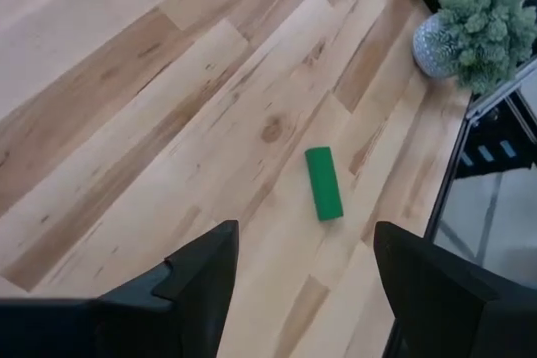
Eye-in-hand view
Query: Would the green bar block remain out ahead of the end effector after it moves 100 millimeters forward?
Result: yes
Query: Left or right: which way must the jaws travel to line up with the green bar block?
Result: right
